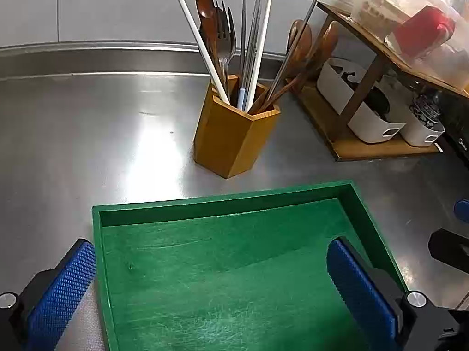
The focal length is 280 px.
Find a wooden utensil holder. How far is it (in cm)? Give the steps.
Position in the image: (231, 137)
Edge pixels: (198, 124), (263, 145)
Size in pixels = sqrt((263 - 198)**2 + (145 - 124)**2) = 68 px
Actual size ~ 8.3 cm
Depth = focal length * actual size / size in pixels = 280 * 8.3 / 68 = 34.2 cm
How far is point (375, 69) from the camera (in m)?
0.357
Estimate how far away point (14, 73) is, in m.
0.383
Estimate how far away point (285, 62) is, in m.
0.298
